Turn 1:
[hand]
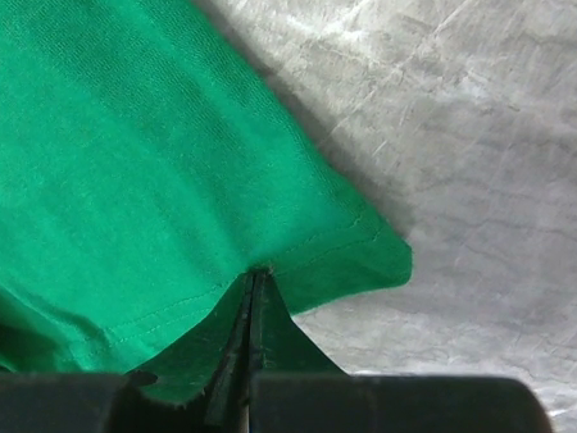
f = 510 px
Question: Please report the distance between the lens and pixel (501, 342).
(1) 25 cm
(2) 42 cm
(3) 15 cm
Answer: (3) 15 cm

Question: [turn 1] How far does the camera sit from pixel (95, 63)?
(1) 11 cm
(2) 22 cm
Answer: (1) 11 cm

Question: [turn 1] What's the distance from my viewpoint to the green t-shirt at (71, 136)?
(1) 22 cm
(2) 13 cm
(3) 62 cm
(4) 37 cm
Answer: (2) 13 cm

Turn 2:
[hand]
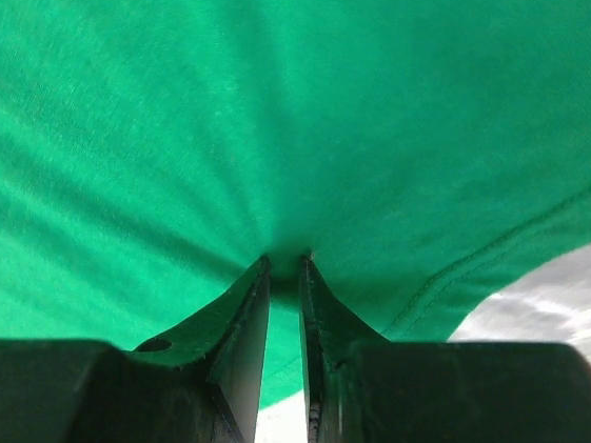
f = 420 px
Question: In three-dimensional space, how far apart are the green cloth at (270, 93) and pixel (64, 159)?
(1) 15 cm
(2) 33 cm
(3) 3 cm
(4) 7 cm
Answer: (4) 7 cm

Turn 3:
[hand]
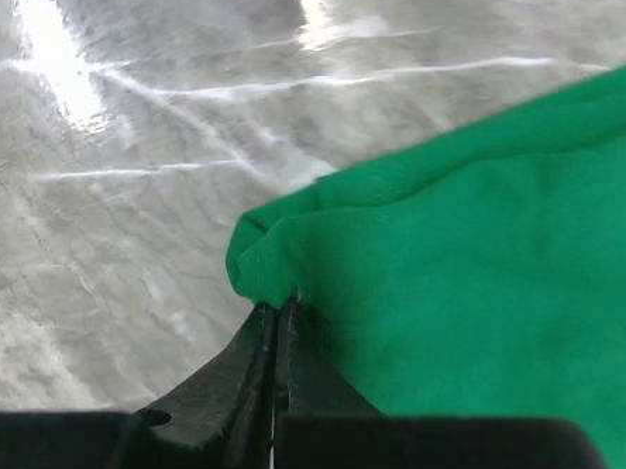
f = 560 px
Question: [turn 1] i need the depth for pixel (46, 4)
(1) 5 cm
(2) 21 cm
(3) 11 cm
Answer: (3) 11 cm

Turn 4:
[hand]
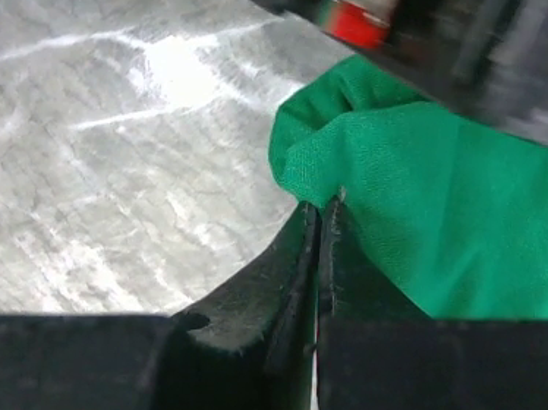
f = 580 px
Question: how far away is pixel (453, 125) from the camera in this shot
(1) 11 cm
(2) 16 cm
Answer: (2) 16 cm

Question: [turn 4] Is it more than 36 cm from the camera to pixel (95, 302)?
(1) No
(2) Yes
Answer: (1) No

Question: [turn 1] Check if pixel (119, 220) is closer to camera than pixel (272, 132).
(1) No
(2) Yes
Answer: (1) No

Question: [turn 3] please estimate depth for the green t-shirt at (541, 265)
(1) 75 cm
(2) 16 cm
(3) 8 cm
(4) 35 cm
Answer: (2) 16 cm

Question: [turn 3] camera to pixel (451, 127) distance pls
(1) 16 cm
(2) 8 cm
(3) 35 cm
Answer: (1) 16 cm

